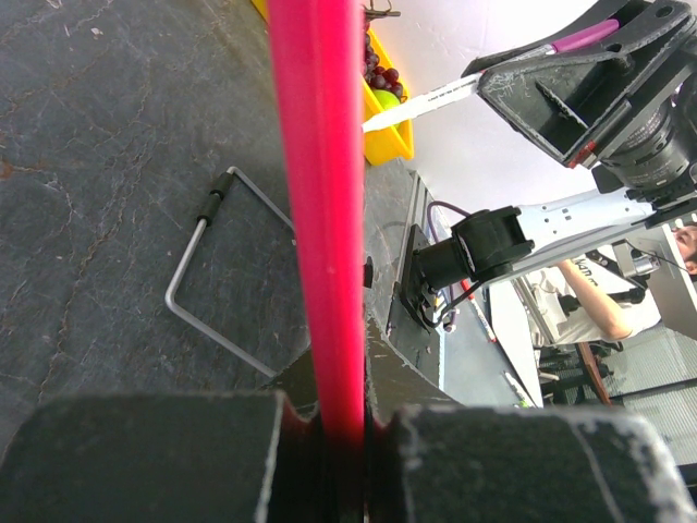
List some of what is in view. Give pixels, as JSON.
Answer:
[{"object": "wire stand", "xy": [202, 295]}]

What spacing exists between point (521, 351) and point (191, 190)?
3.121 ft

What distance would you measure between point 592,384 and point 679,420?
2.064ft

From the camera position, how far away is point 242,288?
0.985 feet

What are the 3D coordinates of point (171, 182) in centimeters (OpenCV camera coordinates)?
(-12.2, -5.3, 28.1)

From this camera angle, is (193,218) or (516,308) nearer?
(193,218)

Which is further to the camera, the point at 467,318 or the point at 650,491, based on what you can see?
the point at 467,318

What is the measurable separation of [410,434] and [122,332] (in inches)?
8.64

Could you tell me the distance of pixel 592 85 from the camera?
10.26 inches

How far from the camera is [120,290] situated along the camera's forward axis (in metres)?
0.222

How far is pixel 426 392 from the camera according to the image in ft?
0.256

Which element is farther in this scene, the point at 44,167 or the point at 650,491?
the point at 44,167

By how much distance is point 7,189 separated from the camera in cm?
19.3

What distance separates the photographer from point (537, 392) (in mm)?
1029

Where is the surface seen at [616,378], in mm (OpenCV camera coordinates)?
(2501, 1110, 4042)

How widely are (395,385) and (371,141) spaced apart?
0.560m

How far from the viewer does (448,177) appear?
0.875m

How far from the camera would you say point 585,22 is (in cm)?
26.6
